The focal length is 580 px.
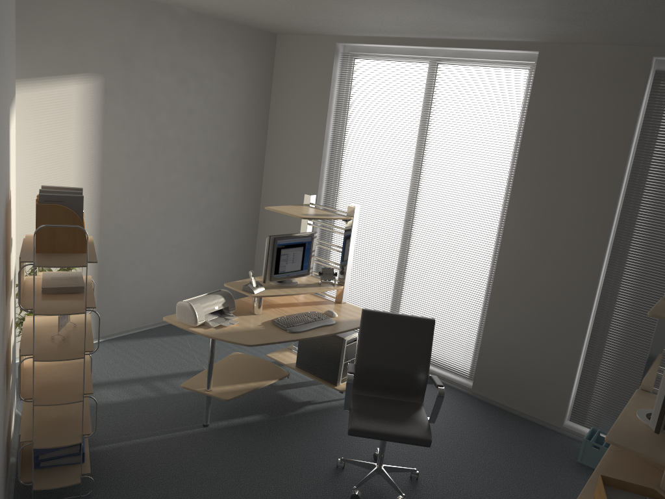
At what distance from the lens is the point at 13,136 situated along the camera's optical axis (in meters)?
3.35

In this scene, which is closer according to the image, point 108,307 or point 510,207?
point 510,207

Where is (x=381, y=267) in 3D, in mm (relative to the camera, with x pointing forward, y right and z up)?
(5649, 481, -175)

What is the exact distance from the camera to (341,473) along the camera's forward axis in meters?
3.76

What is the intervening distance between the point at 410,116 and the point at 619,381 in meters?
2.82

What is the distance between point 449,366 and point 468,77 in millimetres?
2575

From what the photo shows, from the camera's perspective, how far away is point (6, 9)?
2713 mm

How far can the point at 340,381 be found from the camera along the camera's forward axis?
4.65 meters

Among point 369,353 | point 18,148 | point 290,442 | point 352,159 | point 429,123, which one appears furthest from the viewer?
point 352,159

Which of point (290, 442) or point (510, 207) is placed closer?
point (290, 442)

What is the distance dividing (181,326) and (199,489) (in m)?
1.06

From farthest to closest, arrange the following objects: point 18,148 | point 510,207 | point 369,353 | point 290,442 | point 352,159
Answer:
point 352,159, point 510,207, point 18,148, point 290,442, point 369,353

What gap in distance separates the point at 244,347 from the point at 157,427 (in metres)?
1.56

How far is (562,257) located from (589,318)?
20.2 inches

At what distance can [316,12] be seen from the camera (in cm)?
440

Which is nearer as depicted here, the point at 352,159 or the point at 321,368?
the point at 321,368

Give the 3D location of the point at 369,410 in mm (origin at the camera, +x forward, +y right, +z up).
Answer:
(3530, 229, -985)

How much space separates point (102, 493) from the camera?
3.30m

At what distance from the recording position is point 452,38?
481 centimetres

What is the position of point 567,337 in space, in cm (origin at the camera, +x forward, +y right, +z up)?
(457, 186, -70)

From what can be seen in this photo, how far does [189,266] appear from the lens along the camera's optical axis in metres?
5.89

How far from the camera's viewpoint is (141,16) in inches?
189

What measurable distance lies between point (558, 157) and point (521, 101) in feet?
1.86
